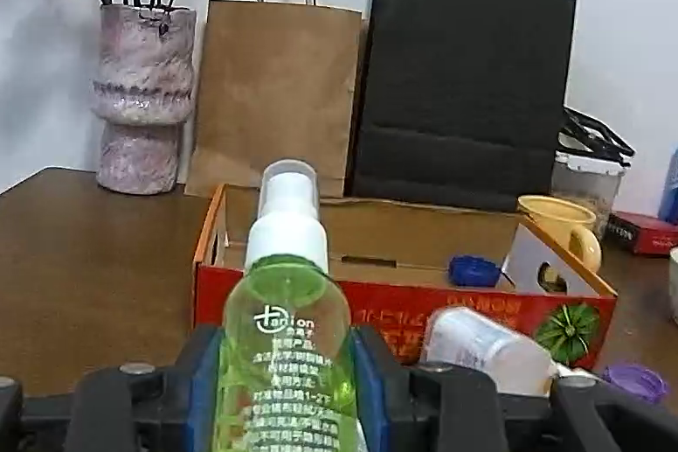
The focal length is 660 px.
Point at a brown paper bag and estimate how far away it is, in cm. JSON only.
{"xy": [280, 67], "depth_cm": 83.5}
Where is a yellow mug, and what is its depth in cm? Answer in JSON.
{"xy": [565, 221], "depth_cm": 66.8}
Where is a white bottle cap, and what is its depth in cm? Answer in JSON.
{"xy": [289, 221], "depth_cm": 16.8}
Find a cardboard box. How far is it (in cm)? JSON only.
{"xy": [390, 253], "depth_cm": 69.0}
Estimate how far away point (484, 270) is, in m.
0.650
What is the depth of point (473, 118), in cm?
78.3
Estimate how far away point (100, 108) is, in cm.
80.4
